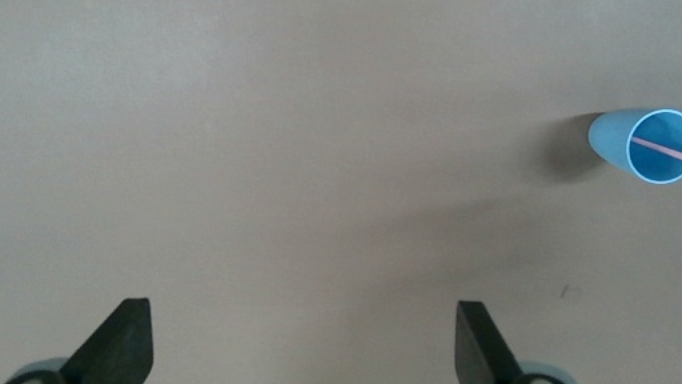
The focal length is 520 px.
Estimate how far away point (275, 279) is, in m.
0.641
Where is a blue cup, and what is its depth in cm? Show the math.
Location: (665, 127)
Edge pixels: (644, 110), (644, 180)
Size in the image = 180 - 110 = 70 px
True size ~ 7.4 cm
Distance from the camera = focal length * true size / size in the image = 520 * 7.4 / 70 = 55.0 cm
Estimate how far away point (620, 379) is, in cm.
67.3
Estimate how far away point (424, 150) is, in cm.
62.6
